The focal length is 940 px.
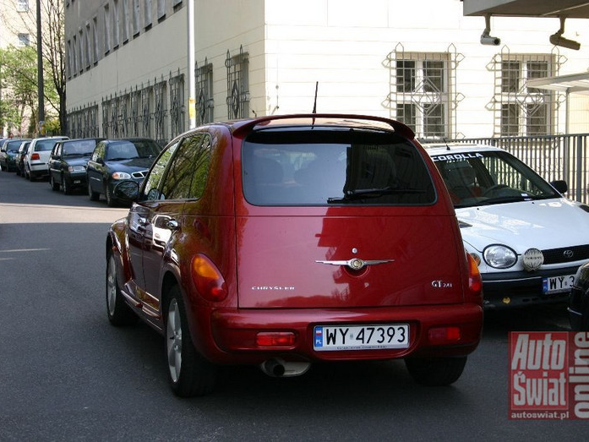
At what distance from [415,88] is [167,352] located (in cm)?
1858

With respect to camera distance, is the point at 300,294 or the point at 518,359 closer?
the point at 300,294

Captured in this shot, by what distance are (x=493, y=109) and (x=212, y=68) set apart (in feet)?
27.4

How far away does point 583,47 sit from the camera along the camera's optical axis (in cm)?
2455

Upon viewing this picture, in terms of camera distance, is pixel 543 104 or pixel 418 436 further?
pixel 543 104

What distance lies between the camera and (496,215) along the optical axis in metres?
8.07

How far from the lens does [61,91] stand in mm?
54468

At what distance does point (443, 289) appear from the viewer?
17.3ft

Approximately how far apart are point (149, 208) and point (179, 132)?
25610 mm

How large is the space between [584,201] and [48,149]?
27.8 m

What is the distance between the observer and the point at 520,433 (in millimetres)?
4978

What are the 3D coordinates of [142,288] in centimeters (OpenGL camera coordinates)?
(-109, -48, -671)

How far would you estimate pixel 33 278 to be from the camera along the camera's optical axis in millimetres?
10897

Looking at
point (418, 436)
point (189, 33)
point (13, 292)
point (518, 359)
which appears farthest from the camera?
point (189, 33)

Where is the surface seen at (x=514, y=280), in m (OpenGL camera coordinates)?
(1.69, -0.45, -7.22)

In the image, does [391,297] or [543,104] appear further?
[543,104]

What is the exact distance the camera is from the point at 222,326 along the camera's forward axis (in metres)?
5.01

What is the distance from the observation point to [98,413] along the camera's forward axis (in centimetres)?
536

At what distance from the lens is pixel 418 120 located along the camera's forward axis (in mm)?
23540

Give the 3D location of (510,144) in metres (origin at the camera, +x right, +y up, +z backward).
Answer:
(3.26, 1.16, -14.19)

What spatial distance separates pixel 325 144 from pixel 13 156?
44313 mm

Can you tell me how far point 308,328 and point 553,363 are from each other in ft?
6.95

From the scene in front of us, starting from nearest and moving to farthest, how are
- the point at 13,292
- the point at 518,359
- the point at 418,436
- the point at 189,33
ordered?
the point at 418,436 < the point at 518,359 < the point at 13,292 < the point at 189,33
